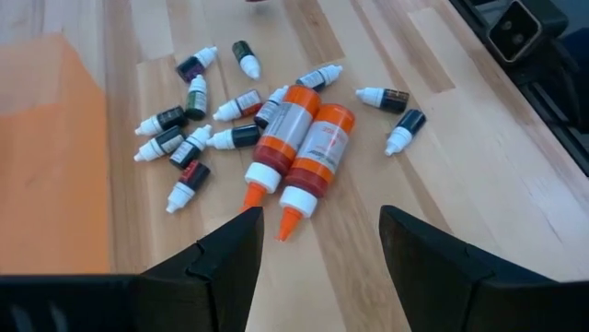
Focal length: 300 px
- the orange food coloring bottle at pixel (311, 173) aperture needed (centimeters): 3
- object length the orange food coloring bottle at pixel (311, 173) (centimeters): 12
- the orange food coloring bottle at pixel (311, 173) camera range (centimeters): 23
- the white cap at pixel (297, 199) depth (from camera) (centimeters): 22
